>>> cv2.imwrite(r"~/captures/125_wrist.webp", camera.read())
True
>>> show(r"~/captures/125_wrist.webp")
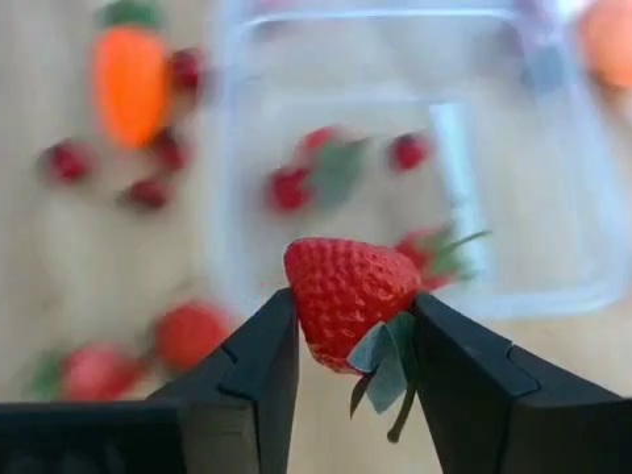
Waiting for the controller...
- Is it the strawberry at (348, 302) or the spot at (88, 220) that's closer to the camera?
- The strawberry at (348, 302)
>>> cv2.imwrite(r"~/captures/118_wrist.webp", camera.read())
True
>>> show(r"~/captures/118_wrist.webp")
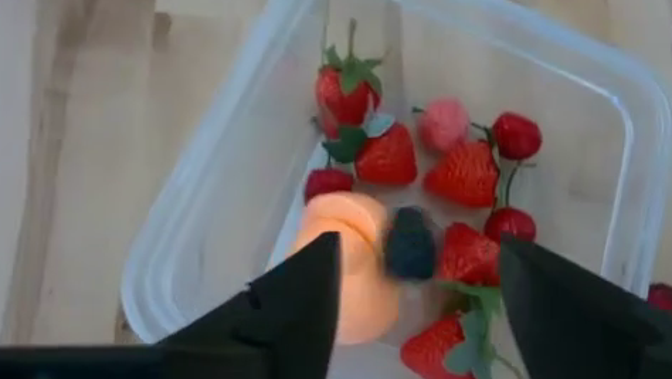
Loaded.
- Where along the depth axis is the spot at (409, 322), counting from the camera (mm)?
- ~208 mm
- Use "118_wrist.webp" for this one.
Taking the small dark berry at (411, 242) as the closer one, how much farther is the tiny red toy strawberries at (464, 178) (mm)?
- ~43 mm
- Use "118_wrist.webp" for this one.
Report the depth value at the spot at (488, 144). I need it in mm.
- ~228 mm
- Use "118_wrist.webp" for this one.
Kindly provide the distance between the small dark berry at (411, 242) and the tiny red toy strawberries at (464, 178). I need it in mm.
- ~59 mm
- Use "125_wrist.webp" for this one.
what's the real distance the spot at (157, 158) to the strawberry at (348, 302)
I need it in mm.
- ~196 mm
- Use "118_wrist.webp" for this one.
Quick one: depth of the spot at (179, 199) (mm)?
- ~225 mm
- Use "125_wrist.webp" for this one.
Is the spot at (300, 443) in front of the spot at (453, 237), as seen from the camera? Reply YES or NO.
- YES
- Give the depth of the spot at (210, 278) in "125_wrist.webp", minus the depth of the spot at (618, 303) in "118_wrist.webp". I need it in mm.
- 166 mm
